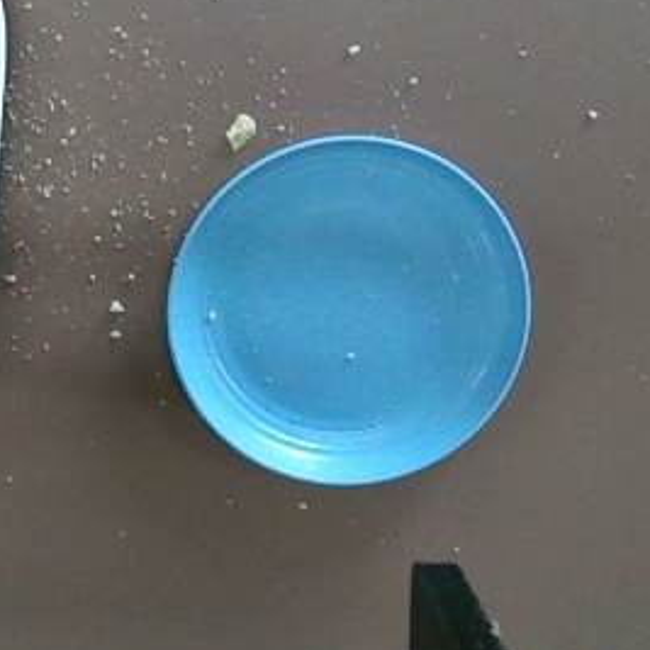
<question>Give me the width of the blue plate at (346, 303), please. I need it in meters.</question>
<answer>0.196m</answer>
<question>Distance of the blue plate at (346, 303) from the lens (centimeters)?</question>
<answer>I'd say 53.0cm.</answer>
